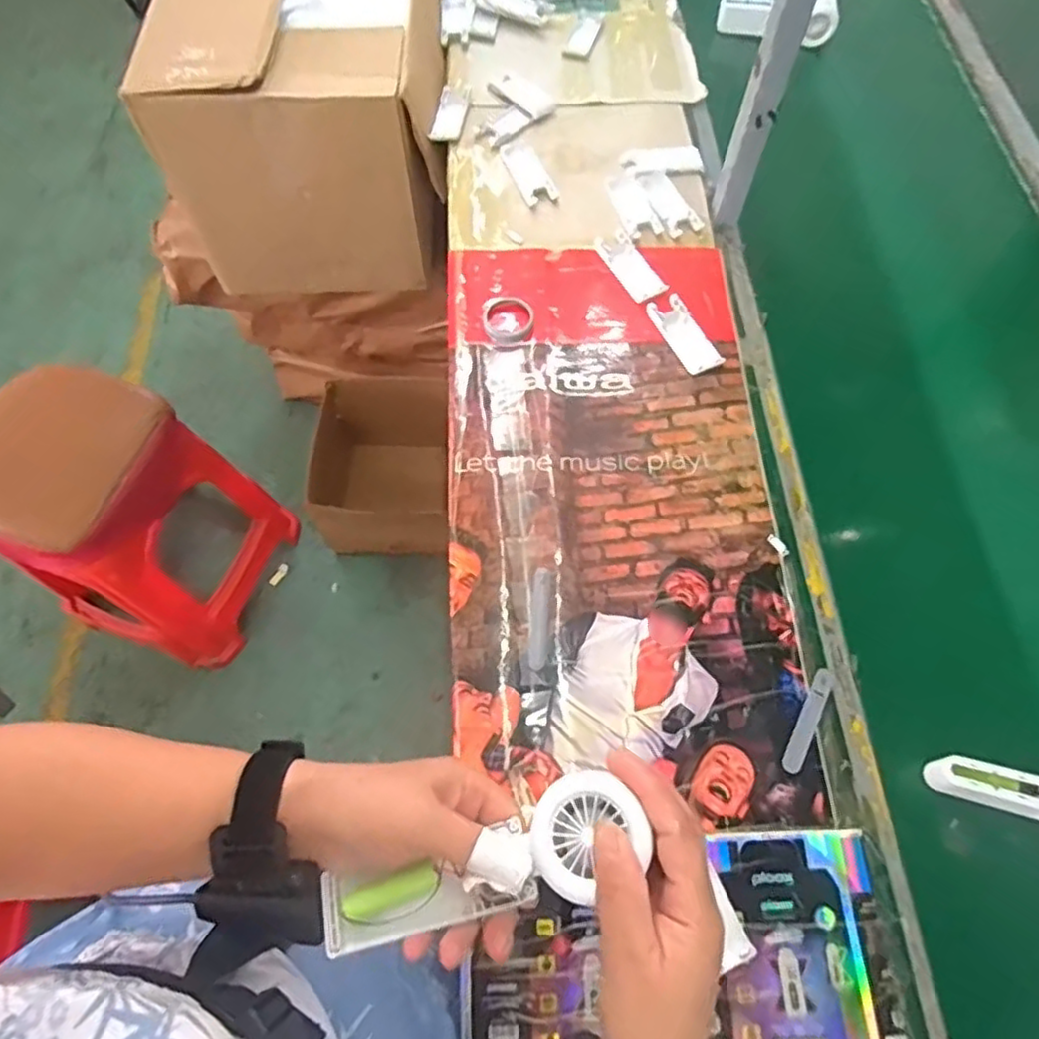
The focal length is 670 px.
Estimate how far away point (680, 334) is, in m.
0.740
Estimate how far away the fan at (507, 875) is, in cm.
33.0
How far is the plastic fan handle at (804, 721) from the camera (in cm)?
57.5
